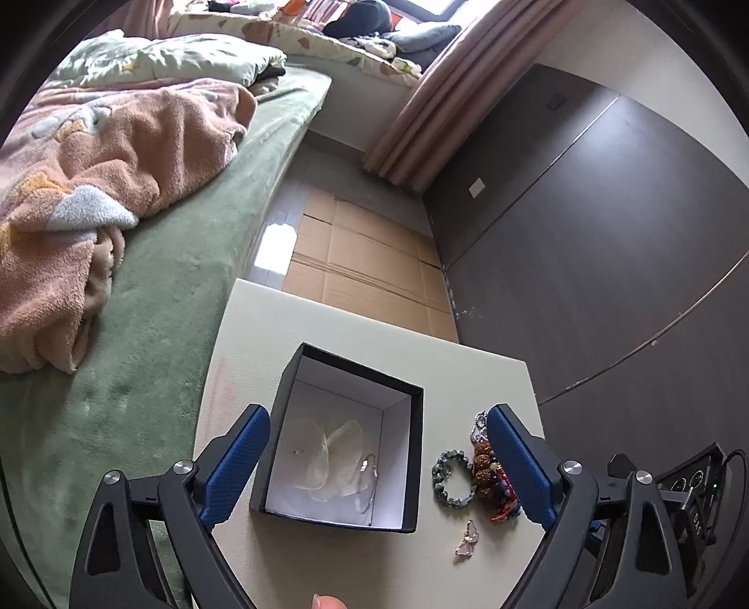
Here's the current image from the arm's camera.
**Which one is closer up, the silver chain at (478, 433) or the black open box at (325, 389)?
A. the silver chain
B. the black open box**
B

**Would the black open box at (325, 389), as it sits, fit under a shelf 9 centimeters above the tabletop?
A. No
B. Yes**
B

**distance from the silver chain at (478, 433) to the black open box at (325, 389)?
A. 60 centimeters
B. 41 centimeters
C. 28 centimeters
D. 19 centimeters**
D

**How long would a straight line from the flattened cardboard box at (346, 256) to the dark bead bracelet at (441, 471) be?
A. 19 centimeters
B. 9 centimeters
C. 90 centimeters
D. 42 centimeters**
C

